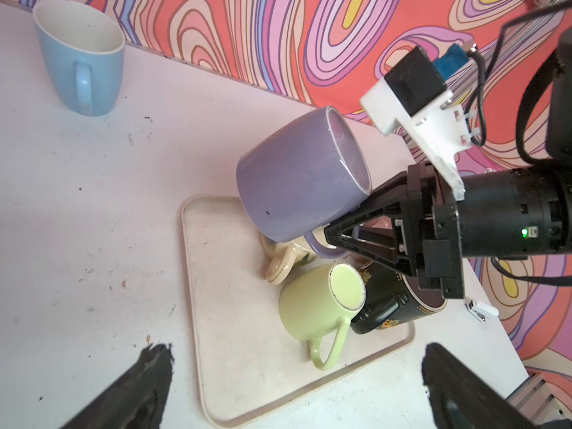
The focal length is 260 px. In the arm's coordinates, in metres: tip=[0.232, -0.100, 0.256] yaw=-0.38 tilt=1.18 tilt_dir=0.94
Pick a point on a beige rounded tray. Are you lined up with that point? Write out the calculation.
Beige rounded tray: at (257, 370)
Where the gripper would land, going straight down: (169, 401)
Gap right in the picture ≈ 0.091 m
Gap up in the picture ≈ 0.031 m
Picture right, in the arm's axes = (cos(yaw), sin(yaw)) = (cos(-0.38), sin(-0.38)) = (0.929, -0.371)
Picture up, in the arm's axes = (-sin(yaw), cos(yaw)) = (0.371, 0.929)
Move = gap right · picture right + gap up · picture up = 0.091 · (0.929, -0.371) + 0.031 · (0.371, 0.929) = (0.096, -0.005) m
New position = tip + move = (0.232, -0.100) + (0.096, -0.005) = (0.328, -0.105) m
Distance to move = √(0.096² + (-0.005)²) = 0.096 m
Lined up (within 0.02 m)? 0.096 ≥ 0.02, so no
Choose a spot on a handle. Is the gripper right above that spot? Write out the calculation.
Handle: at (343, 327)
Where the gripper would land, going straight down: (169, 401)
Gap right in the picture ≈ 0.157 m
Gap up in the picture ≈ 0.066 m
Picture right, in the arm's axes = (cos(yaw), sin(yaw)) = (cos(-0.38), sin(-0.38)) = (0.929, -0.371)
Picture up, in the arm's axes = (-sin(yaw), cos(yaw)) = (0.371, 0.929)
Move = gap right · picture right + gap up · picture up = 0.157 · (0.929, -0.371) + 0.066 · (0.371, 0.929) = (0.170, 0.003) m
New position = tip + move = (0.232, -0.100) + (0.170, 0.003) = (0.402, -0.097) m
Distance to move = √(0.170² + 0.003²) = 0.170 m
Lined up (within 0.02 m)? 0.170 ≥ 0.02, so no
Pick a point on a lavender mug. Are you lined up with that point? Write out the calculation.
Lavender mug: at (304, 177)
Where the gripper would land, going straight down: (169, 401)
Gap right in the picture ≈ 0.023 m
Gap up in the picture ≈ 0.118 m
Picture right, in the arm's axes = (cos(yaw), sin(yaw)) = (cos(-0.38), sin(-0.38)) = (0.929, -0.371)
Picture up, in the arm's axes = (-sin(yaw), cos(yaw)) = (0.371, 0.929)
Move = gap right · picture right + gap up · picture up = 0.023 · (0.929, -0.371) + 0.118 · (0.371, 0.929) = (0.065, 0.101) m
New position = tip + move = (0.232, -0.100) + (0.065, 0.101) = (0.297, 0.001) m
Distance to move = √(0.065² + 0.101²) = 0.120 m
Lined up (within 0.02 m)? 0.120 ≥ 0.02, so no
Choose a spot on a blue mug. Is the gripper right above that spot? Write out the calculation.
Blue mug: at (82, 40)
Where the gripper would land, going straight down: (169, 401)
Gap right in the picture ≈ -0.212 m
Gap up in the picture ≈ 0.350 m
Picture right, in the arm's axes = (cos(yaw), sin(yaw)) = (cos(-0.38), sin(-0.38)) = (0.929, -0.371)
Picture up, in the arm's axes = (-sin(yaw), cos(yaw)) = (0.371, 0.929)
Move = gap right · picture right + gap up · picture up = -0.212 · (0.929, -0.371) + 0.350 · (0.371, 0.929) = (-0.067, 0.404) m
New position = tip + move = (0.232, -0.100) + (-0.067, 0.404) = (0.165, 0.304) m
Distance to move = √((-0.067)² + 0.404²) = 0.410 m
Lined up (within 0.02 m)? 0.410 ≥ 0.02, so no
